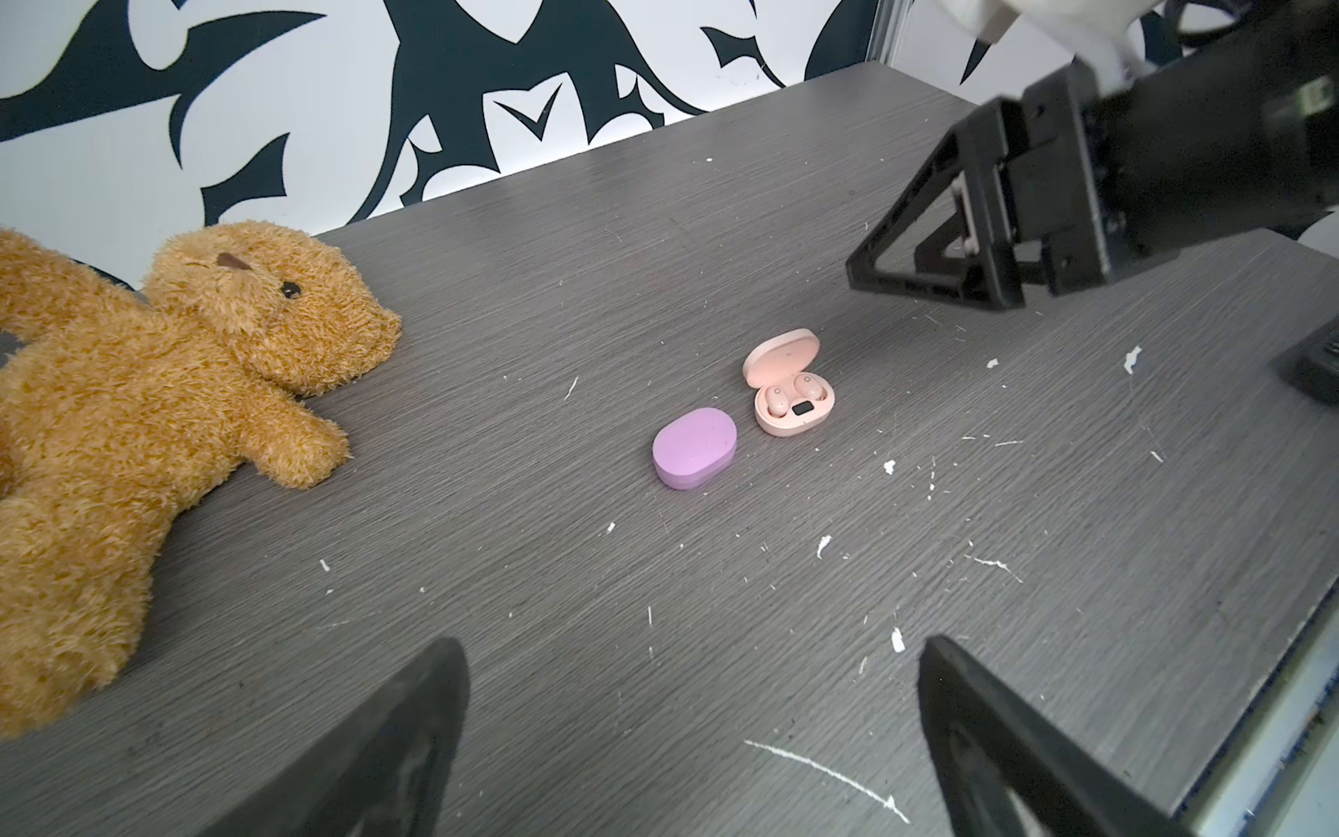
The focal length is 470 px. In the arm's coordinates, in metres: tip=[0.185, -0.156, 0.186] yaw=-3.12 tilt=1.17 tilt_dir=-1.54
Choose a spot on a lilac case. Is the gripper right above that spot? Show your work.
Lilac case: at (694, 443)
Where the gripper would land: (694, 761)
Error right in the image ~ 0.005 m
Error up in the image ~ 0.158 m
Image right, in the arm's axes = (cos(yaw), sin(yaw)) = (cos(-3.12), sin(-3.12)) = (-1.000, -0.022)
Image up, in the arm's axes = (-sin(yaw), cos(yaw)) = (0.022, -1.000)
Move = error right * image right + error up * image up = 0.005 * (-1.000, -0.022) + 0.158 * (0.022, -1.000) = (-0.002, -0.158) m
Target = tip + move = (0.185, -0.156) + (-0.002, -0.158) = (0.183, -0.314) m
Length of the move = sqrt((-0.002)**2 + (-0.158)**2) = 0.158 m
Lined up (within 0.02 m)? 0.158 >= 0.02, so no
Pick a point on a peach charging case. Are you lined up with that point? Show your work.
Peach charging case: at (788, 353)
Where the gripper would land: (694, 761)
Error right in the image ~ 0.074 m
Error up in the image ~ 0.217 m
Image right, in the arm's axes = (cos(yaw), sin(yaw)) = (cos(-3.12), sin(-3.12)) = (-1.000, -0.022)
Image up, in the arm's axes = (-sin(yaw), cos(yaw)) = (0.022, -1.000)
Move = error right * image right + error up * image up = 0.074 * (-1.000, -0.022) + 0.217 * (0.022, -1.000) = (-0.069, -0.219) m
Target = tip + move = (0.185, -0.156) + (-0.069, -0.219) = (0.116, -0.375) m
Length of the move = sqrt((-0.069)**2 + (-0.219)**2) = 0.230 m
Lined up (within 0.02 m)? 0.230 >= 0.02, so no
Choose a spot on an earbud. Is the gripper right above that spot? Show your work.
Earbud: at (778, 405)
Where the gripper would land: (694, 761)
Error right in the image ~ 0.065 m
Error up in the image ~ 0.189 m
Image right, in the arm's axes = (cos(yaw), sin(yaw)) = (cos(-3.12), sin(-3.12)) = (-1.000, -0.022)
Image up, in the arm's axes = (-sin(yaw), cos(yaw)) = (0.022, -1.000)
Move = error right * image right + error up * image up = 0.065 * (-1.000, -0.022) + 0.189 * (0.022, -1.000) = (-0.061, -0.190) m
Target = tip + move = (0.185, -0.156) + (-0.061, -0.190) = (0.124, -0.346) m
Length of the move = sqrt((-0.061)**2 + (-0.190)**2) = 0.200 m
Lined up (within 0.02 m)? 0.200 >= 0.02, so no
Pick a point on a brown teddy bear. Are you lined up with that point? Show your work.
Brown teddy bear: at (150, 393)
Where the gripper would land: (694, 761)
Error right in the image ~ -0.321 m
Error up in the image ~ 0.166 m
Image right, in the arm's axes = (cos(yaw), sin(yaw)) = (cos(-3.12), sin(-3.12)) = (-1.000, -0.022)
Image up, in the arm's axes = (-sin(yaw), cos(yaw)) = (0.022, -1.000)
Move = error right * image right + error up * image up = -0.321 * (-1.000, -0.022) + 0.166 * (0.022, -1.000) = (0.325, -0.159) m
Target = tip + move = (0.185, -0.156) + (0.325, -0.159) = (0.510, -0.315) m
Length of the move = sqrt(0.325**2 + (-0.159)**2) = 0.362 m
Lined up (within 0.02 m)? 0.362 >= 0.02, so no
